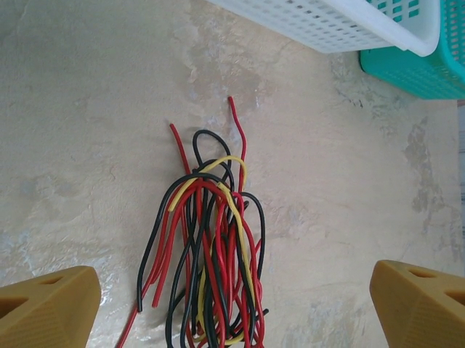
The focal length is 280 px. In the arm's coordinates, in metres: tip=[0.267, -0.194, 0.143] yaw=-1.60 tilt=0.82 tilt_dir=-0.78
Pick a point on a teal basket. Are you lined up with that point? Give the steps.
Teal basket: pixel (434, 76)
Spot straight below the gripper: (123, 236)
Offset right in the picture ≈ 0.333 m
Offset up in the picture ≈ 0.179 m
Picture right, in the arm's axes = (cos(yaw), sin(yaw)) = (cos(-1.60), sin(-1.60)) = (-0.029, -1.000)
Picture up, in the arm's axes = (-sin(yaw), cos(yaw)) = (1.000, -0.029)
Move = offset right × picture right + offset up × picture up = 0.333 × (-0.029, -1.000) + 0.179 × (1.000, -0.029) = (0.169, -0.338) m
New position = tip + move = (0.267, -0.194) + (0.169, -0.338) = (0.436, -0.532) m
Length of the move = √(0.169² + (-0.338)²) = 0.378 m
Lined up (within 0.02 m)? 0.378 ≥ 0.02, so no
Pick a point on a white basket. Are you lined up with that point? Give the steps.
White basket: pixel (328, 25)
Spot straight below the gripper: (123, 236)
Offset right in the picture ≈ 0.145 m
Offset up in the picture ≈ 0.178 m
Picture right, in the arm's axes = (cos(yaw), sin(yaw)) = (cos(-1.60), sin(-1.60)) = (-0.029, -1.000)
Picture up, in the arm's axes = (-sin(yaw), cos(yaw)) = (1.000, -0.029)
Move = offset right × picture right + offset up × picture up = 0.145 × (-0.029, -1.000) + 0.178 × (1.000, -0.029) = (0.174, -0.150) m
New position = tip + move = (0.267, -0.194) + (0.174, -0.150) = (0.441, -0.344) m
Length of the move = √(0.174² + (-0.150)²) = 0.230 m
Lined up (within 0.02 m)? 0.230 ≥ 0.02, so no
